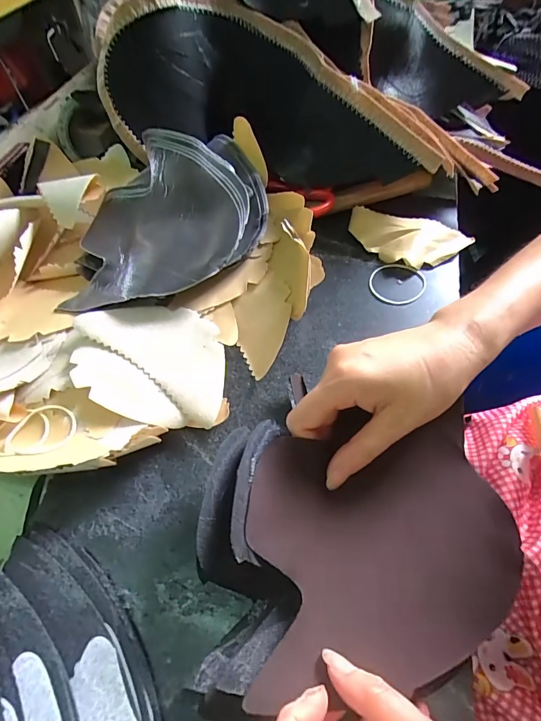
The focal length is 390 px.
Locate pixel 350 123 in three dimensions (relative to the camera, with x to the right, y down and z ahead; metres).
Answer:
(0.085, -0.251, 0.409)

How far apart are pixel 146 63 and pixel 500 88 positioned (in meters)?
0.434

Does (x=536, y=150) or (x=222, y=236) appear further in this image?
(x=536, y=150)

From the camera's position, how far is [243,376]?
333 mm

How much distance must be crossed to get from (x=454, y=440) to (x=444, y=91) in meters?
0.469

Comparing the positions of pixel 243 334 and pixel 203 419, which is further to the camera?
pixel 243 334

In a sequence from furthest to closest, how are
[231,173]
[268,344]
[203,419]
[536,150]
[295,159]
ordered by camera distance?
[536,150] > [295,159] > [231,173] > [268,344] > [203,419]

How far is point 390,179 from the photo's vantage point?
15.35 inches

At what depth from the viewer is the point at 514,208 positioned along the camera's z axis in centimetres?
96.7

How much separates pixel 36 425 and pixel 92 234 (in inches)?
7.64

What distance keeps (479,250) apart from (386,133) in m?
0.813

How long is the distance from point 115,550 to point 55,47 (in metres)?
1.688

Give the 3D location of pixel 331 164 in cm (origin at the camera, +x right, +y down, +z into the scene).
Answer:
(6.6, -21.2, 41.7)

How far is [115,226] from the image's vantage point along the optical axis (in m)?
0.384

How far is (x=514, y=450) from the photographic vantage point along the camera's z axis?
353 mm

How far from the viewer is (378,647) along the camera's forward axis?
0.207 m

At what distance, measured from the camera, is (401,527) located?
0.241m

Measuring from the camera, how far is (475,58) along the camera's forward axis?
48.0 centimetres

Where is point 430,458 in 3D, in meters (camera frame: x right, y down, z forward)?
(0.107, 0.065, 0.258)

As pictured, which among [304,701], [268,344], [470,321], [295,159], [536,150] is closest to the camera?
[304,701]

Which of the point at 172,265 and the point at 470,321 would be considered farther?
the point at 172,265

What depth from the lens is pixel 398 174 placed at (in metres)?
0.384

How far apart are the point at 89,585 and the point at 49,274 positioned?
29.8 cm
